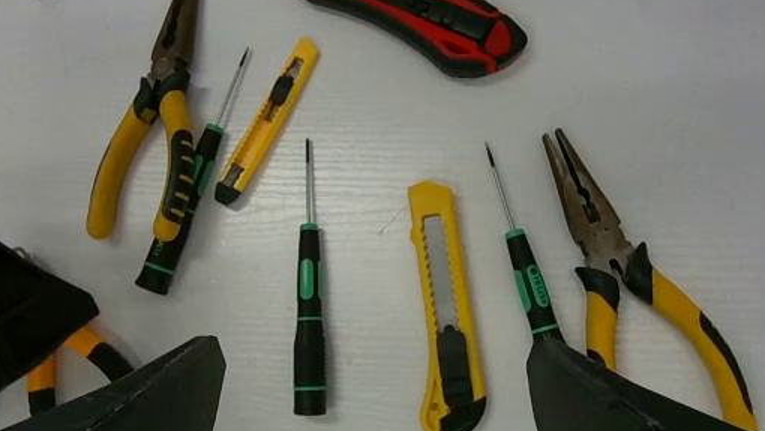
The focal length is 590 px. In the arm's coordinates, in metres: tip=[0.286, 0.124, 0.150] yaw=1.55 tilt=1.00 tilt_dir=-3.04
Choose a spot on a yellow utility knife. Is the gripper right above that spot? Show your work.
Yellow utility knife: at (455, 401)
Where the gripper would land: (432, 348)
Gap right in the image ≈ 0.011 m
Gap up in the image ≈ -0.026 m
Image right, in the arm's axes = (cos(yaw), sin(yaw)) = (cos(1.55), sin(1.55)) = (0.021, 1.000)
Image up, in the arm's axes = (-sin(yaw), cos(yaw)) = (-1.000, 0.021)
Move = gap right × image right + gap up × image up = 0.011 × (0.021, 1.000) + (-0.026) × (-1.000, 0.021) = (0.026, 0.010) m
Goal = tip + move = (0.286, 0.124) + (0.026, 0.010) = (0.312, 0.134) m
Length of the move = √(0.026² + 0.010²) = 0.028 m
Lined up (within 0.02 m)? 0.028 ≥ 0.02, so no
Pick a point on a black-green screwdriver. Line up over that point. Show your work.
Black-green screwdriver: at (311, 344)
Where the gripper would land: (432, 348)
Gap right in the image ≈ -0.060 m
Gap up in the image ≈ 0.002 m
Image right, in the arm's axes = (cos(yaw), sin(yaw)) = (cos(1.55), sin(1.55)) = (0.021, 1.000)
Image up, in the arm's axes = (-sin(yaw), cos(yaw)) = (-1.000, 0.021)
Move = gap right × image right + gap up × image up = -0.060 × (0.021, 1.000) + 0.002 × (-1.000, 0.021) = (-0.003, -0.060) m
Goal = tip + move = (0.286, 0.124) + (-0.003, -0.060) = (0.283, 0.064) m
Length of the move = √((-0.003)² + (-0.060)²) = 0.060 m
Lined up already (within 0.02 m)? 0.060 ≥ 0.02, so no
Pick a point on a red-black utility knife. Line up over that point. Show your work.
Red-black utility knife: at (471, 41)
Where the gripper would land: (432, 348)
Gap right in the image ≈ 0.024 m
Gap up in the image ≈ 0.150 m
Image right, in the arm's axes = (cos(yaw), sin(yaw)) = (cos(1.55), sin(1.55)) = (0.021, 1.000)
Image up, in the arm's axes = (-sin(yaw), cos(yaw)) = (-1.000, 0.021)
Move = gap right × image right + gap up × image up = 0.024 × (0.021, 1.000) + 0.150 × (-1.000, 0.021) = (-0.149, 0.027) m
Goal = tip + move = (0.286, 0.124) + (-0.149, 0.027) = (0.137, 0.151) m
Length of the move = √((-0.149)² + 0.027²) = 0.151 m
Lined up already (within 0.02 m)? 0.151 ≥ 0.02, so no
